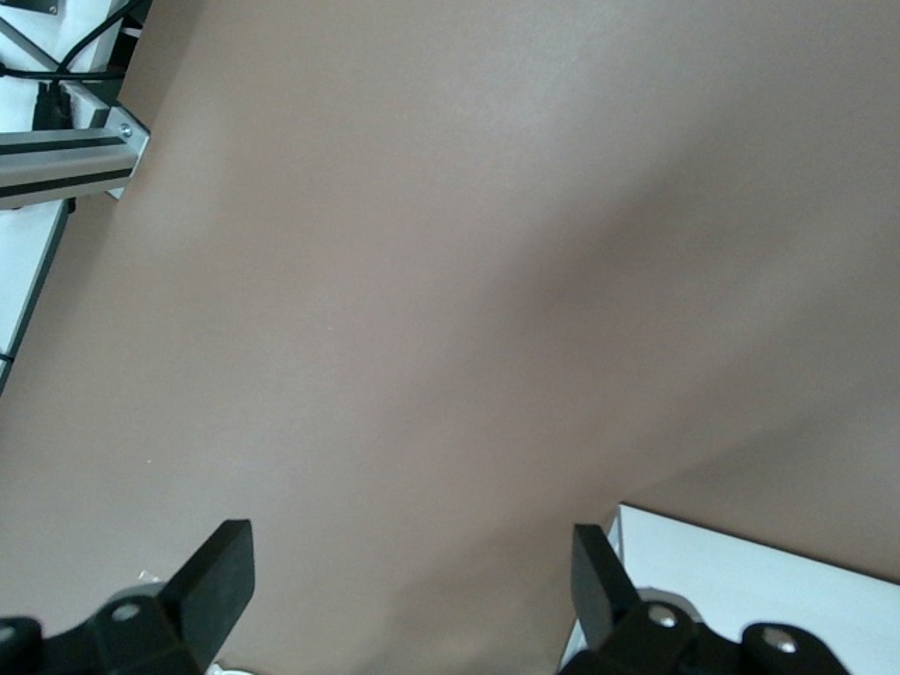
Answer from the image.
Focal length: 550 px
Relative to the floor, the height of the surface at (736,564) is 4 centimetres.
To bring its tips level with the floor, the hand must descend 33 centimetres.
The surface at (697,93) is 0 centimetres above the floor.
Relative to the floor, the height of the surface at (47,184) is 10 centimetres.
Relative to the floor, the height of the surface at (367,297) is 0 centimetres.
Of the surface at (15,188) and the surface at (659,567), the surface at (15,188) is higher.
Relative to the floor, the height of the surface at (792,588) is 6 centimetres.
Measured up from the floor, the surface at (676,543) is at 4 centimetres.
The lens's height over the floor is 45 centimetres.
